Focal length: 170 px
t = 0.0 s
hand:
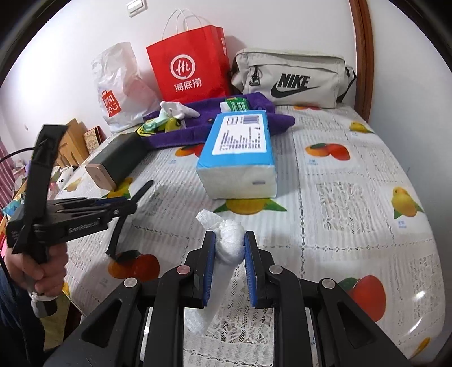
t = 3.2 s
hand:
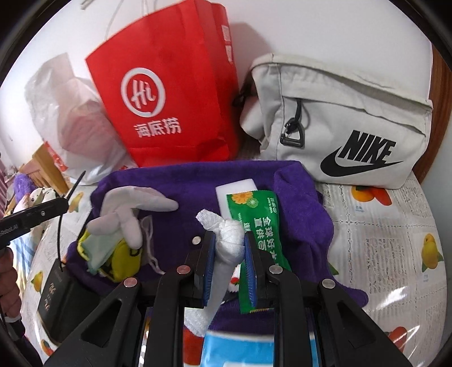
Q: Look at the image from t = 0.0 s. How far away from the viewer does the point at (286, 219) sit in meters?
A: Roughly 0.188 meters from the viewpoint.
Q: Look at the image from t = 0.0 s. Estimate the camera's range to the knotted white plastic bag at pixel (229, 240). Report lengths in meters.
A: The camera is 0.111 meters from the knotted white plastic bag at pixel (229, 240).
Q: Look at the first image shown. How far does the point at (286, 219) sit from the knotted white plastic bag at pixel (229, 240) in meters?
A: About 0.100 meters apart.
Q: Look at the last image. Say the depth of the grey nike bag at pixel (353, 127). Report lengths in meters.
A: Somewhere near 0.165 meters.
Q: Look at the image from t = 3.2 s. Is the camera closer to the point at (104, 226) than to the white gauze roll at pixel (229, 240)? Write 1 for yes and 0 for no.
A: 0
